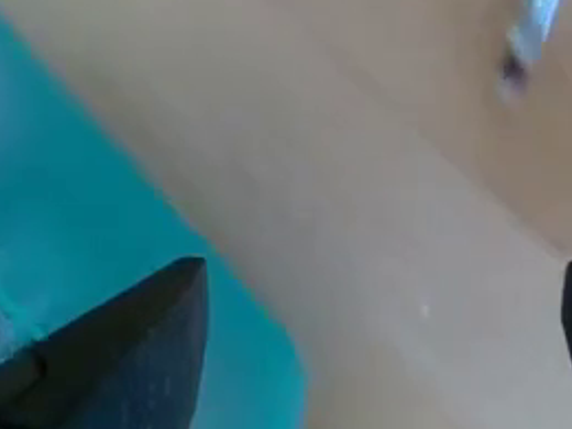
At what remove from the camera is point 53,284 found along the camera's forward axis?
13.0 centimetres

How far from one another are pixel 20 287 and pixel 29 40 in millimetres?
76

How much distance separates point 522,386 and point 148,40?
12.1cm

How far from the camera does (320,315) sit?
180 millimetres

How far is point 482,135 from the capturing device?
15.3 centimetres

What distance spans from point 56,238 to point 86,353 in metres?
0.07

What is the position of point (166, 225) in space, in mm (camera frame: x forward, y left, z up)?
(172, 28, -2)

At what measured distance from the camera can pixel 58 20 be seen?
0.558 ft

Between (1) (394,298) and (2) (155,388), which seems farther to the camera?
(1) (394,298)

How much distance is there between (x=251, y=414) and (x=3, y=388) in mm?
88

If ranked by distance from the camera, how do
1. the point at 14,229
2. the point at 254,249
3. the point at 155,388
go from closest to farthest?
1. the point at 155,388
2. the point at 14,229
3. the point at 254,249

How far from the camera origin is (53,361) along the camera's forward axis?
0.241 feet

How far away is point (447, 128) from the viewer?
6.08 inches

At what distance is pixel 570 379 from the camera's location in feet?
0.55

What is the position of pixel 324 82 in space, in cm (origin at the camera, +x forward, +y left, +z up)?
(15.8, -0.9, 3.0)

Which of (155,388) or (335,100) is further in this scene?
(335,100)

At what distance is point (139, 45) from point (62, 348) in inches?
4.15

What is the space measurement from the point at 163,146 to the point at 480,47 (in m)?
0.08

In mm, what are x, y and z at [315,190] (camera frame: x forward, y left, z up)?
(168, -7, 6)

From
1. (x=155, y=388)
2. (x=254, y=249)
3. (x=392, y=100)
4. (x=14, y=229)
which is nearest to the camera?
(x=155, y=388)

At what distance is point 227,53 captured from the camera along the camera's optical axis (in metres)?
0.16

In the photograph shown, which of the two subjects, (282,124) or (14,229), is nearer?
(14,229)

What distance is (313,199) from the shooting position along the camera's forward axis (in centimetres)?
16.9
